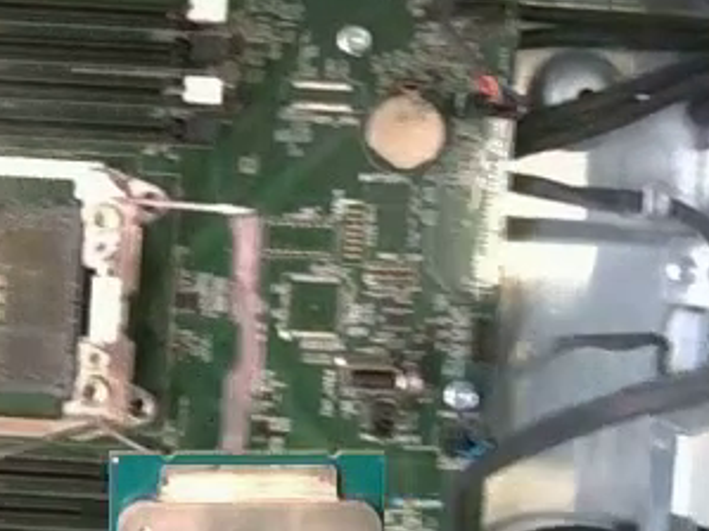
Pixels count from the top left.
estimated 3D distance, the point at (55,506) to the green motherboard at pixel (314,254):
0.099 m.
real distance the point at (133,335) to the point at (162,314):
0.010 m.
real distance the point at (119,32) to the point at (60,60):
0.018 m.
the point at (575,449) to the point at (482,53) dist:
0.119 m.
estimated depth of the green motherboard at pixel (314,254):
0.260 m.
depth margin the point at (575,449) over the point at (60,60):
0.049 m.
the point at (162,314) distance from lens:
0.254 m.
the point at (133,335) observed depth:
0.253 m.
